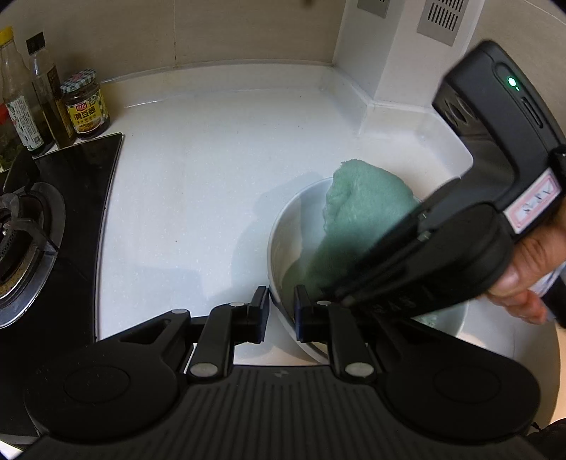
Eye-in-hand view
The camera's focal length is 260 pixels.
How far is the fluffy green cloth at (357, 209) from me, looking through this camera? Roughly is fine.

0.20 m

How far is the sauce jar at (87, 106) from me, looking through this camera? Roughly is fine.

0.28 m

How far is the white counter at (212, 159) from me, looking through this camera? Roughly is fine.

0.32 m

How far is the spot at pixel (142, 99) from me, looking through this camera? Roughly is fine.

0.38 m

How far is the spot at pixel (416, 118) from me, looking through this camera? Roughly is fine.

0.39 m

